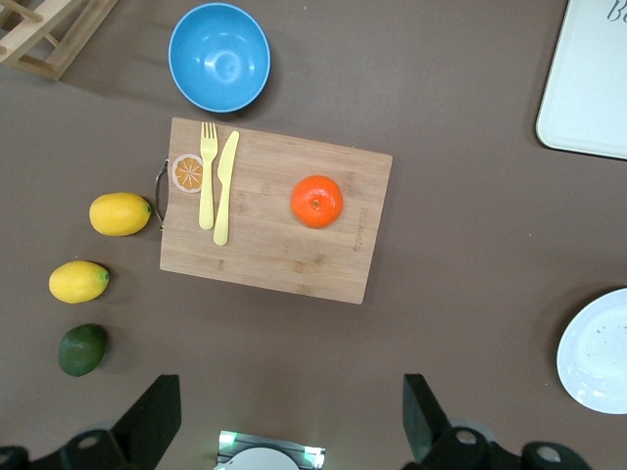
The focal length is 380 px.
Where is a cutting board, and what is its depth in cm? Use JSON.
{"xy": [275, 254], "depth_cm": 59.4}
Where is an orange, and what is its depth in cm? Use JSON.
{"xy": [316, 196], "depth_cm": 52.1}
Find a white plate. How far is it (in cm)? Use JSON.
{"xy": [593, 345], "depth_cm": 62.3}
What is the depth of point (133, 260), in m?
0.61
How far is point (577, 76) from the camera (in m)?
0.54
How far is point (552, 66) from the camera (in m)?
0.54
